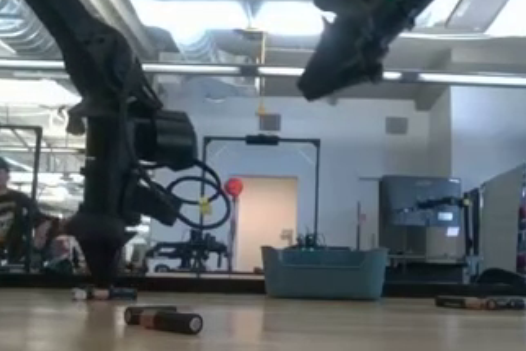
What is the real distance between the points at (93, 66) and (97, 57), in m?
0.011
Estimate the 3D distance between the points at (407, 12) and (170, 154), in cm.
32.2
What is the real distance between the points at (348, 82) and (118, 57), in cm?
26.1
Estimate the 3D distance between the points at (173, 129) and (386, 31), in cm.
27.9
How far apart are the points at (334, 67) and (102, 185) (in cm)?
28.9
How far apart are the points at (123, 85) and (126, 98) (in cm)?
2.0
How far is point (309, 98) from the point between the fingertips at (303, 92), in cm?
1.8
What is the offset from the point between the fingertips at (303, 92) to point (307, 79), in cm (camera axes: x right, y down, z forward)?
0.6, -0.8, -2.6
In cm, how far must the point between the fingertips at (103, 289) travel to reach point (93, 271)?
2.9
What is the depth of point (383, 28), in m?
0.571
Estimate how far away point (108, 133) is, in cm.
59.7
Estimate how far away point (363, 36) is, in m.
0.521
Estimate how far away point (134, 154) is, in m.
0.621
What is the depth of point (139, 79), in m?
0.612
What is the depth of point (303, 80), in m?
0.581
